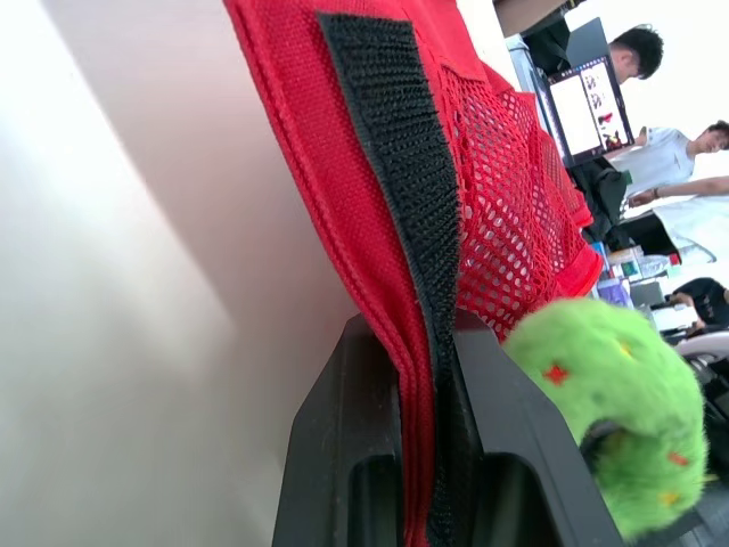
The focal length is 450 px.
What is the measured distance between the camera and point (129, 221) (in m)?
0.09

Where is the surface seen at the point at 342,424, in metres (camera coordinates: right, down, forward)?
(-0.003, 0.020, 0.059)

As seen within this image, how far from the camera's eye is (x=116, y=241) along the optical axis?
0.282ft

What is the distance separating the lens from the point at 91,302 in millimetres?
80

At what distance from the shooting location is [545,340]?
0.10 m

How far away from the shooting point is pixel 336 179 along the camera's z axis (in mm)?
62

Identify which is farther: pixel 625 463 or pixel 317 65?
pixel 625 463

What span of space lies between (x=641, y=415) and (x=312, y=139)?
86mm

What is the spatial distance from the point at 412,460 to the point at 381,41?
0.212 feet

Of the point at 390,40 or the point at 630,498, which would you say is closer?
the point at 390,40

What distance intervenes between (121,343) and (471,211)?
0.08 m

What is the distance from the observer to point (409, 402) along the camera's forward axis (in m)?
0.07

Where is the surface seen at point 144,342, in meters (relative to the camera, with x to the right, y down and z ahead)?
(-0.042, 0.013, 0.083)

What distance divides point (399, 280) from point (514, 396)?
23 millimetres

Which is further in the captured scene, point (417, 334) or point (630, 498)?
point (630, 498)

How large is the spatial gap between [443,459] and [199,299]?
57 millimetres

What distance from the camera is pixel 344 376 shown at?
6.5 cm

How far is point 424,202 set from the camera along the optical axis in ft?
0.23

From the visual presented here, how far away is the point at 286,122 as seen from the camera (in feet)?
0.20

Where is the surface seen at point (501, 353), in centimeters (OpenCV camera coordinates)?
(2.0, 1.2, 6.7)

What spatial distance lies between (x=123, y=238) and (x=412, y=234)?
0.191 ft
